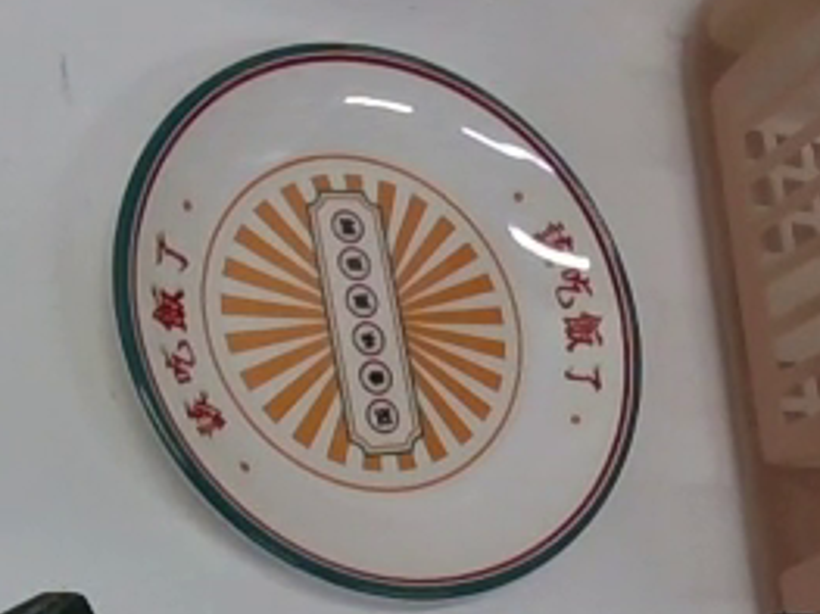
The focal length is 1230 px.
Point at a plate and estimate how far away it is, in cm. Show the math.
Location: (378, 316)
Endpoints: (172, 115), (582, 525)
Apparent size = sqrt((582 - 172)**2 + (525 - 115)**2) = 580 px
Physical size ~ 20.0 cm
Distance = focal length * physical size / apparent size = 1230 * 20.0 / 580 = 42.4 cm
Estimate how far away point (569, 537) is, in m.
0.445
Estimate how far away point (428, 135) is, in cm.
46.1
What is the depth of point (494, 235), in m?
0.469
